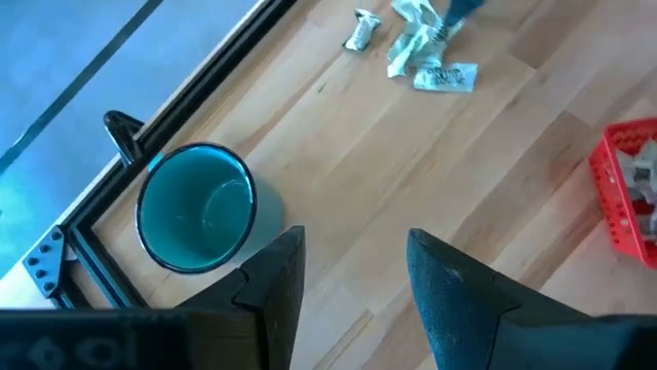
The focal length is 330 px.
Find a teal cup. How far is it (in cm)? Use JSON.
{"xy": [208, 206], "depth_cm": 36.5}
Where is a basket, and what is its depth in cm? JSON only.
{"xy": [626, 135], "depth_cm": 27.2}
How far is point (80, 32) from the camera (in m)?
1.685
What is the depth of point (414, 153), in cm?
34.9
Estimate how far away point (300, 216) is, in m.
0.359
